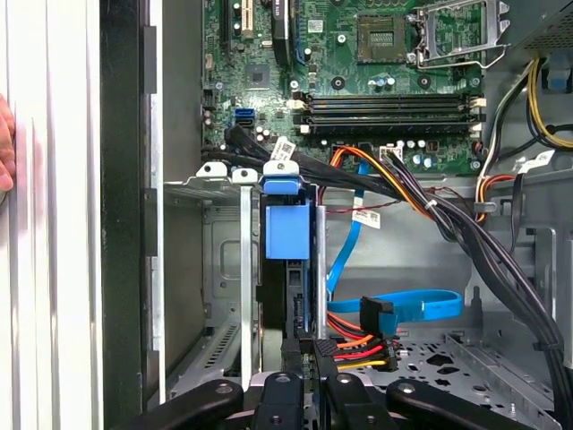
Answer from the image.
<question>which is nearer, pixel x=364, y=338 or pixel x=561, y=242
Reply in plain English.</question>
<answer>That's pixel x=364, y=338.</answer>
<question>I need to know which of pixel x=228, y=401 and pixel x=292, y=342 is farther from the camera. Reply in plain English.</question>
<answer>My answer is pixel x=292, y=342.</answer>
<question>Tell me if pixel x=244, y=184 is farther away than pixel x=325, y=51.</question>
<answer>Nope</answer>
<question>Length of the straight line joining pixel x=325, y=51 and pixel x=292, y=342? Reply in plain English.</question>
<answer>approx 26 cm</answer>
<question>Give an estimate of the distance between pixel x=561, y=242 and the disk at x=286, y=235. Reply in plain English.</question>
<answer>My estimate is 17 cm.</answer>
